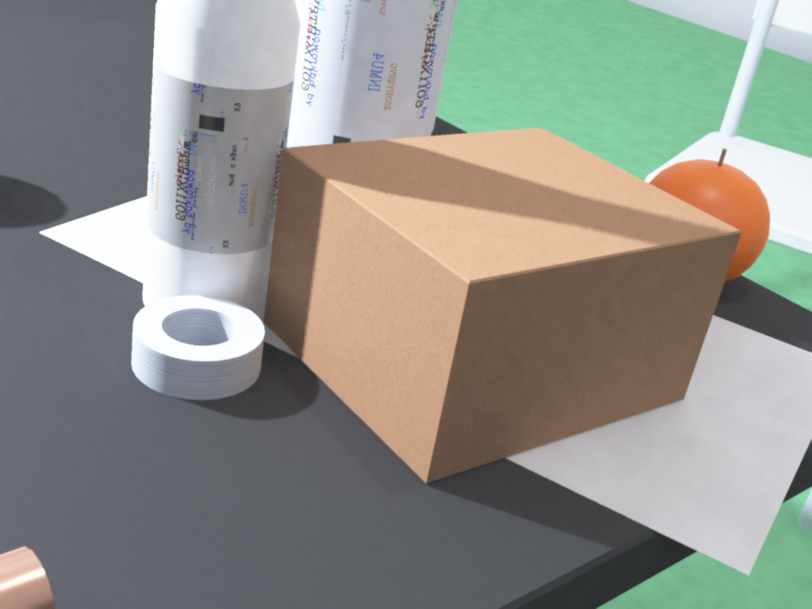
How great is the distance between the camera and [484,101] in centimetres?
346.4

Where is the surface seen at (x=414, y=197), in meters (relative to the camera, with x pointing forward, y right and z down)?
(0.409, 0.003, -0.044)

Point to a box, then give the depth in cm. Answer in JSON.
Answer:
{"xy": [488, 289], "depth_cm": 35.6}

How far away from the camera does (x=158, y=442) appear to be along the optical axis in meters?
0.39

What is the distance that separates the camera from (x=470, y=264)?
1.183 feet

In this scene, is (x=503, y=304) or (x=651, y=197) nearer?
(x=503, y=304)

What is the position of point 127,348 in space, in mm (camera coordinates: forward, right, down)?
(440, -122, 19)

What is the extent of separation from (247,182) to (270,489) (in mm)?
137

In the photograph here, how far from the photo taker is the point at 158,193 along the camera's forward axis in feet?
1.45

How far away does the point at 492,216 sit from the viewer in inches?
15.91

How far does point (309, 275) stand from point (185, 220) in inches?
2.32

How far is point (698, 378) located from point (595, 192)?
0.12m

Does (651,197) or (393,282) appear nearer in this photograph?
(393,282)

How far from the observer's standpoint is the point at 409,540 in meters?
0.36

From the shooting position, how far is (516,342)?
1.246 ft

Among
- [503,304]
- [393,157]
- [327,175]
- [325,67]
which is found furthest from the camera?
[325,67]

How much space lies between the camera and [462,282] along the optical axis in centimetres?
35.1

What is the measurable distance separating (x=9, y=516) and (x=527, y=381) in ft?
0.64
